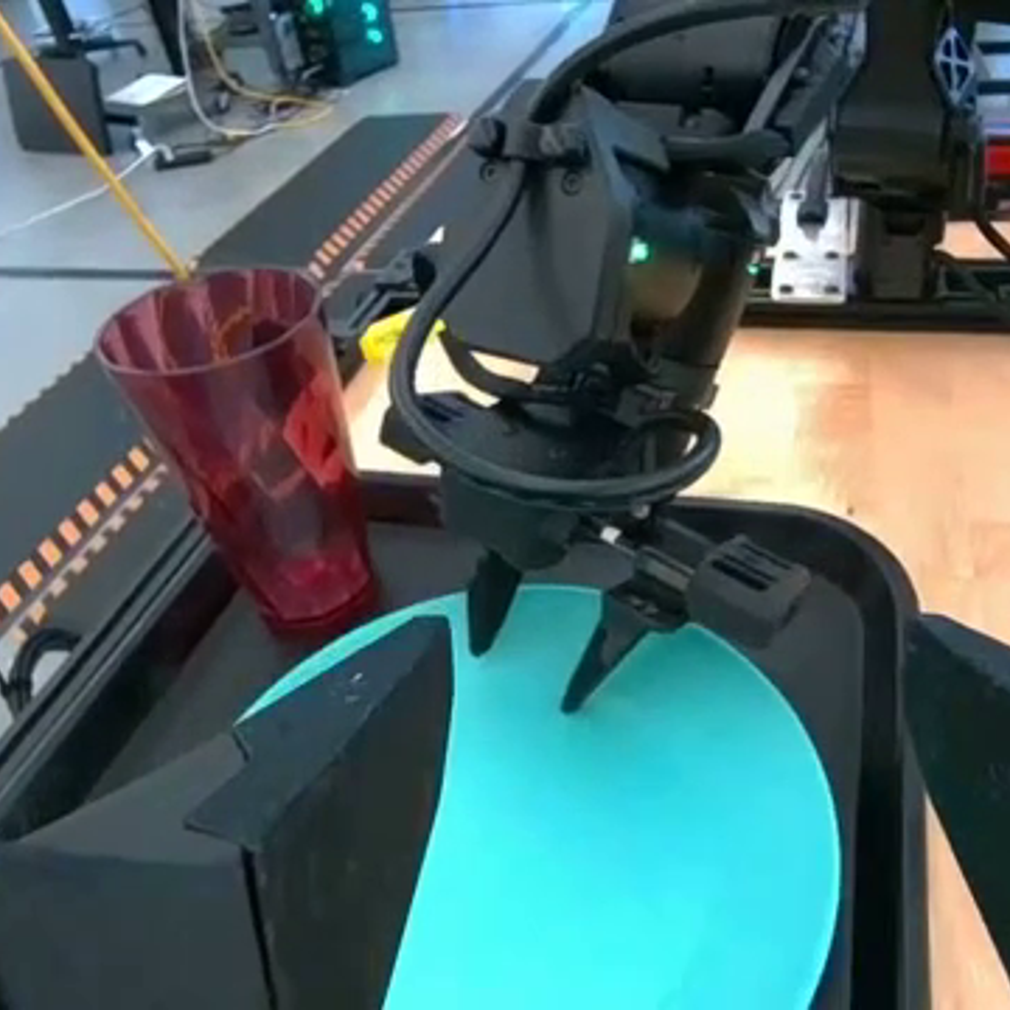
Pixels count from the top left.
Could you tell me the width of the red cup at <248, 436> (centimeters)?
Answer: 7.3 centimeters
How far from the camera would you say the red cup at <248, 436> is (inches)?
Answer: 14.4 inches
